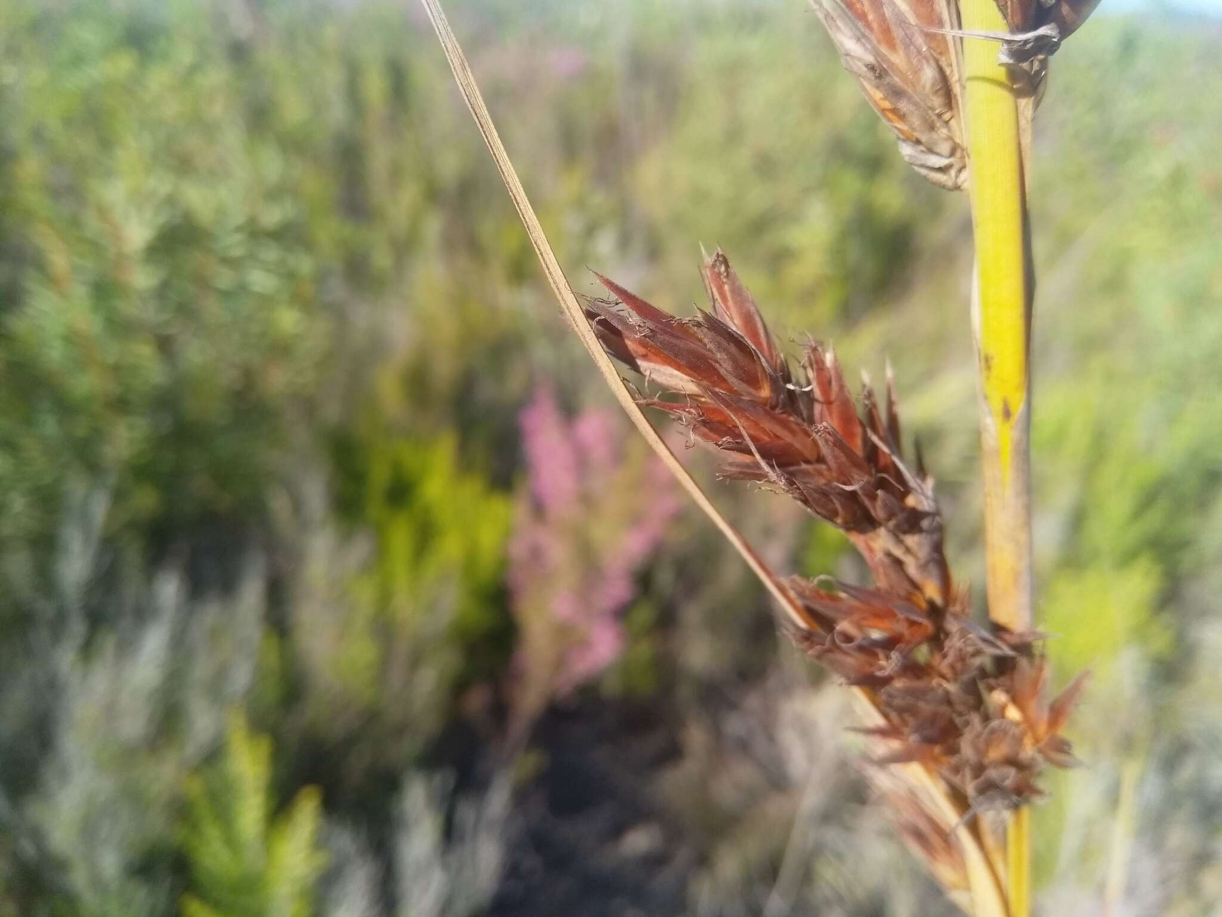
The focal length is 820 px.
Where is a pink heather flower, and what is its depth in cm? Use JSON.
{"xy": [580, 544], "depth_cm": 79.6}
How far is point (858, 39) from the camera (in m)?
0.200
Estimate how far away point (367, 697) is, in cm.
70.9
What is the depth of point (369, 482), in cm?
86.3
